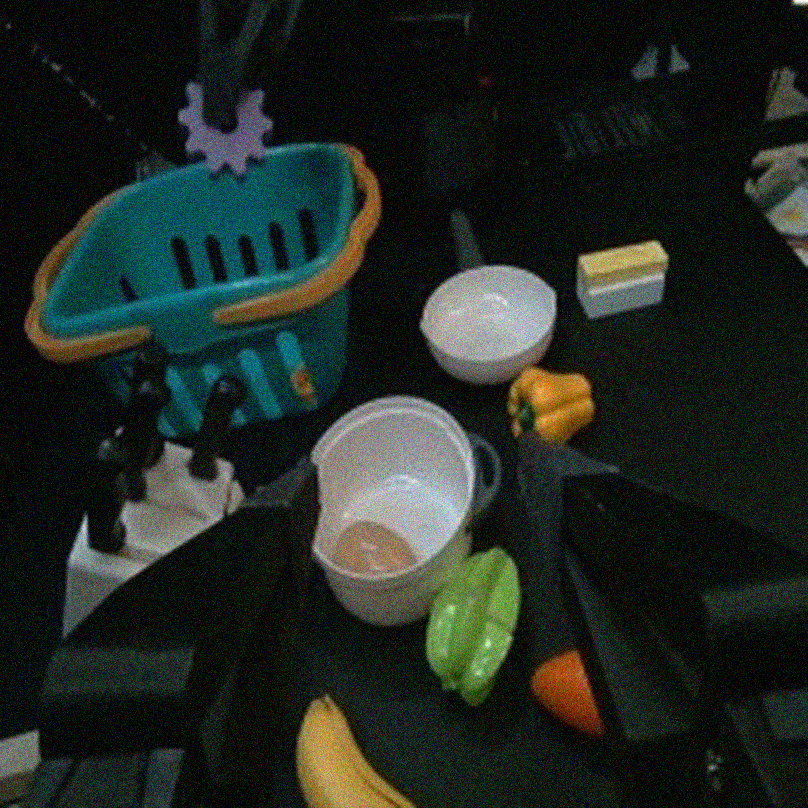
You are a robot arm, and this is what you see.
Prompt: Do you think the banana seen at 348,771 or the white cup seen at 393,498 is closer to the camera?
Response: The banana

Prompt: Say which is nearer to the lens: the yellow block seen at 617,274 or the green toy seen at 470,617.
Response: The green toy

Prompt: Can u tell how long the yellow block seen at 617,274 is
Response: 7.7 centimetres

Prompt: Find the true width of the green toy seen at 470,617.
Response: 4.8 centimetres

